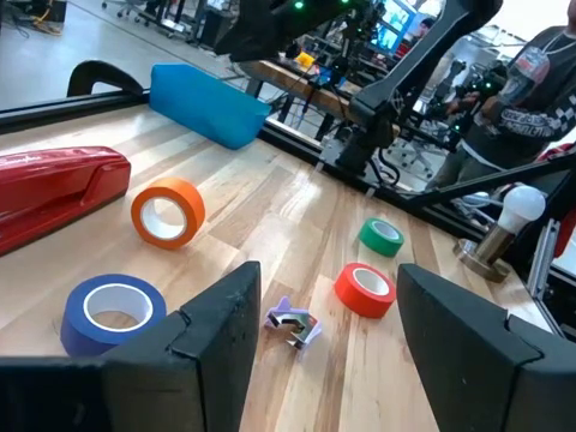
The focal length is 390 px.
Would the fingertips undershoot the level of the stapler at 11,197 were the gripper moved 0.2 metres forward along its axis? Yes or no?
Answer: no
The green tape roll at 382,238 is staying where it is; to get the orange roll at 168,235 there, must it go farther from the camera or closer to it?
Answer: farther
What horizontal direction, left or right, takes the orange roll at 168,235 to the stapler at 11,197 in this picture?
Answer: left
Image-frame direction for moving the green tape roll at 382,238 into line with the gripper: left or right?
Answer: left
